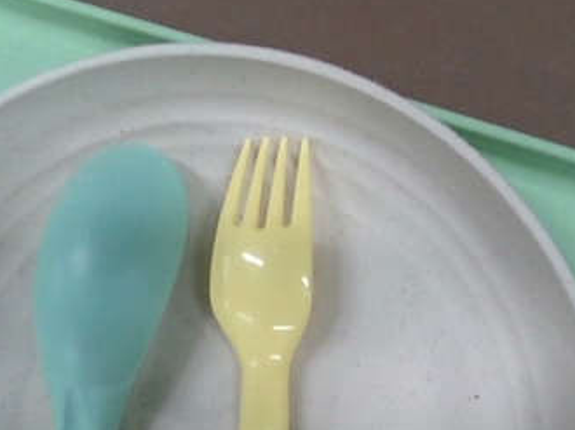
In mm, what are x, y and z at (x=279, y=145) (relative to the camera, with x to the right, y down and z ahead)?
(-2, -17, 170)

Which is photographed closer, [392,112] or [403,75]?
[392,112]

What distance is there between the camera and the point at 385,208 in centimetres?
16.6

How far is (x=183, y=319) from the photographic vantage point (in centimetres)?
17.7

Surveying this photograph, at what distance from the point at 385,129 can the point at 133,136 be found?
6.4cm

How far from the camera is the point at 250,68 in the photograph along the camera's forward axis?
0.16 metres

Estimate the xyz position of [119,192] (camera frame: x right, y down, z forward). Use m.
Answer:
(-0.039, -0.005, 0.162)

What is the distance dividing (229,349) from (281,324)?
0.02 metres

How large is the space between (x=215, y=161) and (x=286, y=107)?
2.5 centimetres

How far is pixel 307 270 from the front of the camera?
0.544 ft

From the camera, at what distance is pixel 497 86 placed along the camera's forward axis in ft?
0.59

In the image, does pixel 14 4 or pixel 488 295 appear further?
pixel 14 4

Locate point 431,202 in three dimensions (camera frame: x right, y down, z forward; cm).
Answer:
(3.5, -0.3, 16.1)

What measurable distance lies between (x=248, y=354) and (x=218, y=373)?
0.01m

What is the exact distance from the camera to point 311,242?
0.545 ft

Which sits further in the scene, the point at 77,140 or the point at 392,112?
the point at 77,140

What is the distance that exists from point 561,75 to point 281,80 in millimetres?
76

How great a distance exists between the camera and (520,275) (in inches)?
5.99

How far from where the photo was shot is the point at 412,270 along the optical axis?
0.17 meters

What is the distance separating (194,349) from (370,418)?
49mm

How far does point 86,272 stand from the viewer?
0.515 ft
